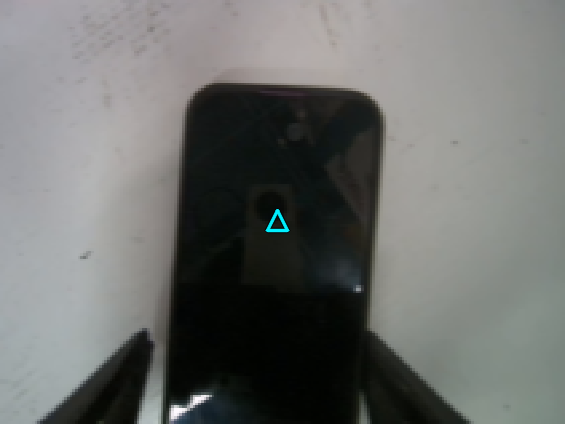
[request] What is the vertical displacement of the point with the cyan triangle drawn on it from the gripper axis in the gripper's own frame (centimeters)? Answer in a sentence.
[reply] The tool-frame vertical offset from the gripper line to the point with the cyan triangle drawn on it comes out to 4.2 centimetres up.
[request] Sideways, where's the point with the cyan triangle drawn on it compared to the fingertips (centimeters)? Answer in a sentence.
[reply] The left/right displacement of the point with the cyan triangle drawn on it relative to the tool tip is 1.1 centimetres to the right.
